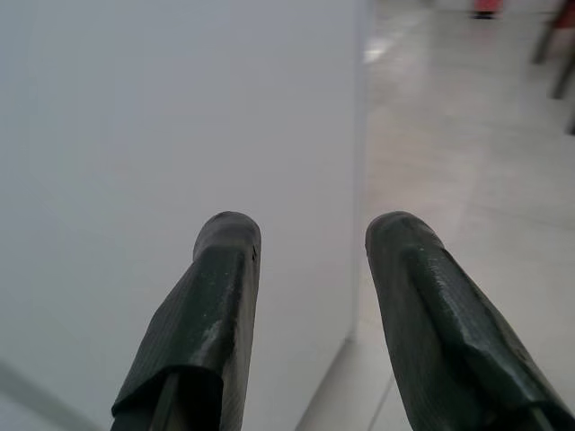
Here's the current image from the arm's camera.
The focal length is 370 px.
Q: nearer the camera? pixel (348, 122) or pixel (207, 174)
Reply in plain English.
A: Should be pixel (207, 174).
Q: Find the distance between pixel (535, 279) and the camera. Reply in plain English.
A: Roughly 925 mm.
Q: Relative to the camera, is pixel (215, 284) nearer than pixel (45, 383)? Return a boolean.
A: true
